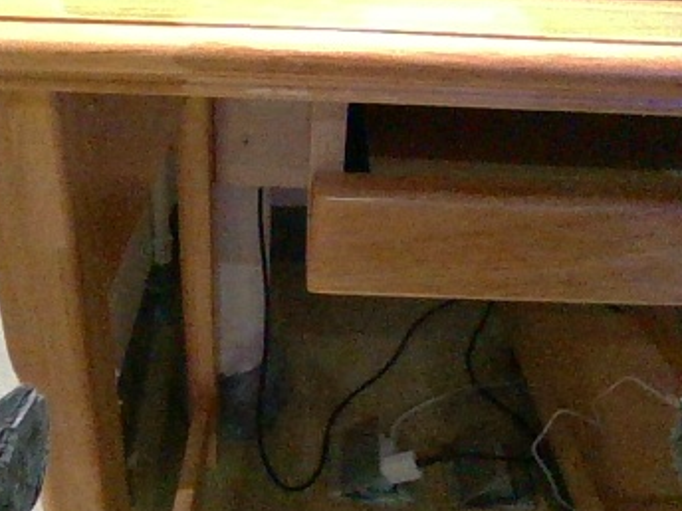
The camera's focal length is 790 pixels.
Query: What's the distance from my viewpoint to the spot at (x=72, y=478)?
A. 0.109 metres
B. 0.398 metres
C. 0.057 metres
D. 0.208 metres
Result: B
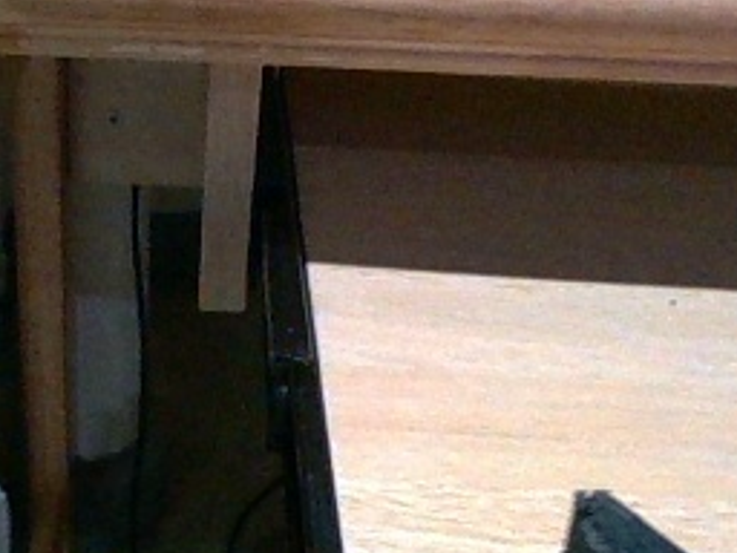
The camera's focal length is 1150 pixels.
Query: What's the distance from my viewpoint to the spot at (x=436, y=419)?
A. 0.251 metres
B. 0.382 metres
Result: A
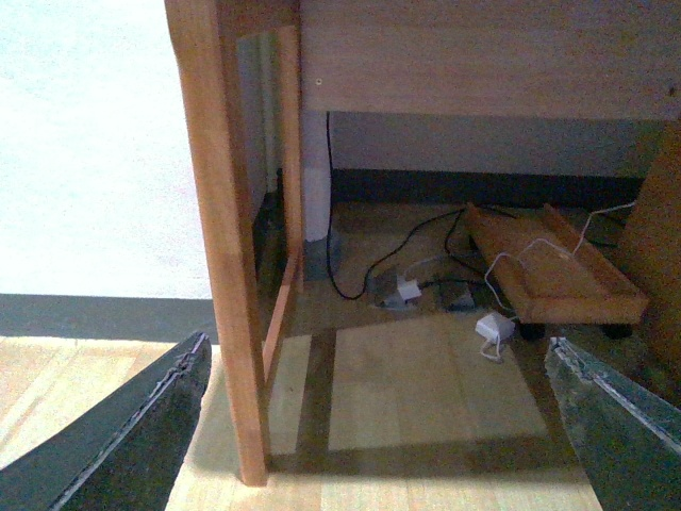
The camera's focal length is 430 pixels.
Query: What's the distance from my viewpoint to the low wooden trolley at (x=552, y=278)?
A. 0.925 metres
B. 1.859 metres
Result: A
